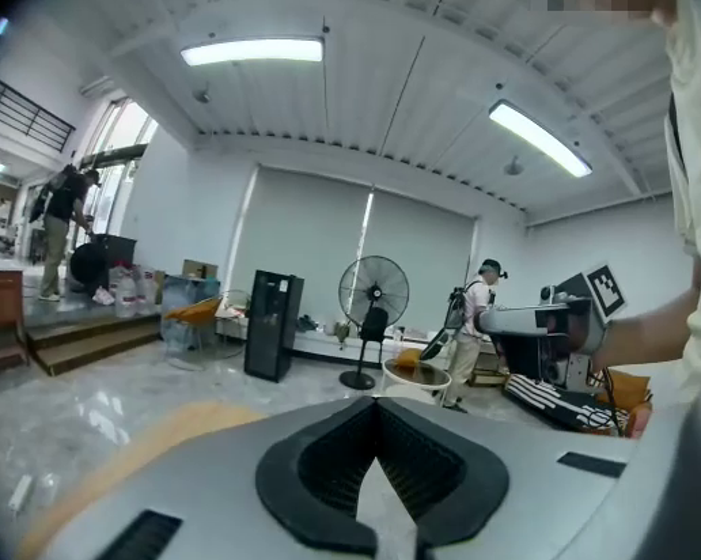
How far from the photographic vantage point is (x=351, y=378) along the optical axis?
2356 millimetres

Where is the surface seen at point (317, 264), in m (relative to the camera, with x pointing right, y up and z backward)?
(-0.504, 0.237, -3.120)

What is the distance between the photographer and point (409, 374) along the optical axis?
5.374 feet

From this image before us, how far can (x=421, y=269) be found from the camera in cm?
319.4

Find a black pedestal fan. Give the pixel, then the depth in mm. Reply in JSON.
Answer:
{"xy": [372, 303], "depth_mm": 2388}

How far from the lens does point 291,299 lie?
82.46 inches

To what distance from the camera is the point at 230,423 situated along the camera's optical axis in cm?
69.8

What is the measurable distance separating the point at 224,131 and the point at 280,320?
10.425 feet

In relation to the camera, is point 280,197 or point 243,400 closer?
point 243,400

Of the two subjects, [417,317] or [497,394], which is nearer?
[497,394]

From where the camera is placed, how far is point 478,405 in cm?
195.1

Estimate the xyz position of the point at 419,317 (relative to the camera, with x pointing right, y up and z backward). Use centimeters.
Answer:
(111.6, -61.2, -321.1)

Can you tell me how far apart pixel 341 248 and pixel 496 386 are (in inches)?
128.49

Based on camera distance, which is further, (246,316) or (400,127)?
(246,316)

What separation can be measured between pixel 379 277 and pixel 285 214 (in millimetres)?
1848

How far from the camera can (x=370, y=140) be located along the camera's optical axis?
8.262 feet

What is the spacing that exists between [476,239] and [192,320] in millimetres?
4084

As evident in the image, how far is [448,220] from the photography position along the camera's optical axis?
126.15 inches
